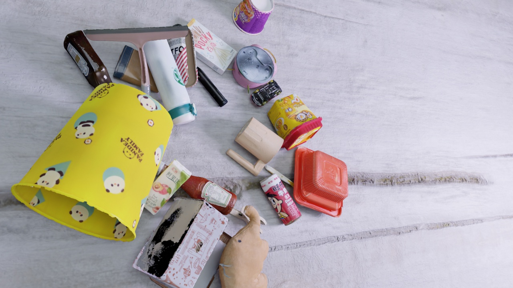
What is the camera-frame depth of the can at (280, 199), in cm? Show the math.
Edges: (266, 177), (293, 222)
Actual size across the line of sight ≈ 13.7 cm
Apparent size = sqrt((293 - 266)^2 + (222 - 177)^2) = 52 px
Focal length ≈ 370 px
Depth = focal length * actual size / apparent size = 370 * 13.7 / 52 = 97.5 cm
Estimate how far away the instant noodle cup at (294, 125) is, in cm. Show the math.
Edges: (282, 97), (304, 142)
Actual size across the line of sight ≈ 14.1 cm
Apparent size = sqrt((304 - 282)^2 + (142 - 97)^2) = 50 px
Depth = focal length * actual size / apparent size = 370 * 14.1 / 50 = 104.3 cm
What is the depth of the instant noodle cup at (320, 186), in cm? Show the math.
Edges: (321, 151), (321, 212)
Actual size across the line of sight ≈ 17.1 cm
Apparent size = 212 - 151 = 61 px
Depth = focal length * actual size / apparent size = 370 * 17.1 / 61 = 103.7 cm
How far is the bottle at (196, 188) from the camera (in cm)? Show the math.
Edges: (158, 167), (234, 206)
Actual size across the line of sight ≈ 20.2 cm
Apparent size = sqrt((234 - 158)^2 + (206 - 167)^2) = 85 px
Depth = focal length * actual size / apparent size = 370 * 20.2 / 85 = 87.9 cm
